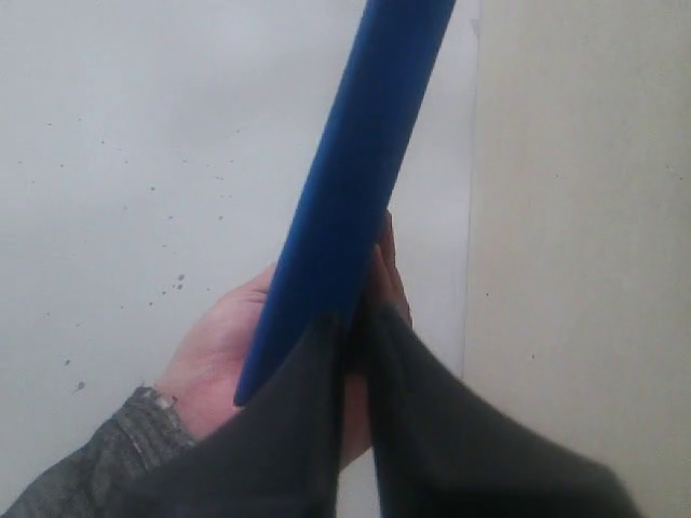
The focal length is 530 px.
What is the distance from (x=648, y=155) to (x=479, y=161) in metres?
0.237

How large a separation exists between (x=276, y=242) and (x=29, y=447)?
292 mm

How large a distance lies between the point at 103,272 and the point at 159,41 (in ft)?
0.776

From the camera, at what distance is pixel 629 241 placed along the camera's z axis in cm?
37.1

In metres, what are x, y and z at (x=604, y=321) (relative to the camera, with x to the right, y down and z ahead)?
(0.190, 0.063, 0.391)

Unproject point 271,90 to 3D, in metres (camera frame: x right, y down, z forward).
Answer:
(-0.075, -0.152, 0.556)

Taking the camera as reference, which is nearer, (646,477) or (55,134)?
(646,477)

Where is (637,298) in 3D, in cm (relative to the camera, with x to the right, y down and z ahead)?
(19.8, 4.3, 36.1)

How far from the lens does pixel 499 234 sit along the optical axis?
54.1 cm

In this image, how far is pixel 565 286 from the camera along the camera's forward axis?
0.436 metres

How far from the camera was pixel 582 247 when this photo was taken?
41.8cm

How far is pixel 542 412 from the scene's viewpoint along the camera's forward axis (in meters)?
0.454

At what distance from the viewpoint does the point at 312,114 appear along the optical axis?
22.12 inches

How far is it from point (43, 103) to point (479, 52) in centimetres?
46.1

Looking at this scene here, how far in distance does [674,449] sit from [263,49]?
48.8cm

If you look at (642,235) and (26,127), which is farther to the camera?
(26,127)

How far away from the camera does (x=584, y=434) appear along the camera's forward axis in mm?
404

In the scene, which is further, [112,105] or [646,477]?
[112,105]

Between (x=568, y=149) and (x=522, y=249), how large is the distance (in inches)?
4.07

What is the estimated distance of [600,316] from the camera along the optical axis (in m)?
0.393

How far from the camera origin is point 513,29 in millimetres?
539
